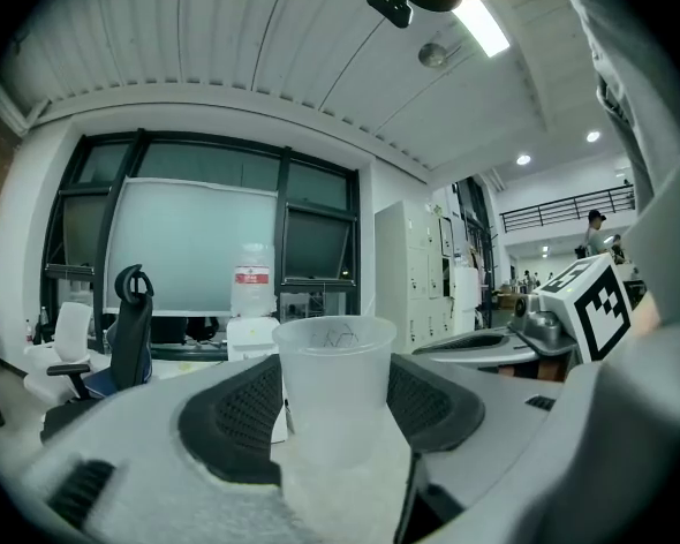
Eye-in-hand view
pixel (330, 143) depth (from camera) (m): 1.63
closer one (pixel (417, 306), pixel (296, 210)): pixel (417, 306)
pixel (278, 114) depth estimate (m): 1.29
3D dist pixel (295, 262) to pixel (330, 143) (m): 1.36
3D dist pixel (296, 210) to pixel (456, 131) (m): 2.18
